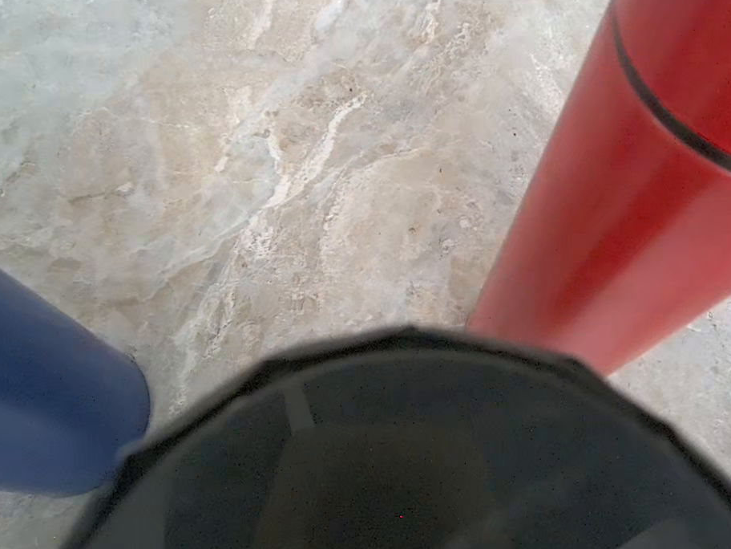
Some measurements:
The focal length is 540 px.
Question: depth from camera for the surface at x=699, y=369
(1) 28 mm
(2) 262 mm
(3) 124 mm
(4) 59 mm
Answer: (2)

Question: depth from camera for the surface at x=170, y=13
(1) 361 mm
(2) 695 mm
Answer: (1)

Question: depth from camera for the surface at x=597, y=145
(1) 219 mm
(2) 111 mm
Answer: (2)

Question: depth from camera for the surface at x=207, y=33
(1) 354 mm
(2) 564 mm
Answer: (1)

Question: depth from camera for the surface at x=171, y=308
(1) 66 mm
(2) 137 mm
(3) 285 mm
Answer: (3)

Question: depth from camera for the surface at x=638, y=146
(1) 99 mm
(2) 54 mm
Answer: (1)

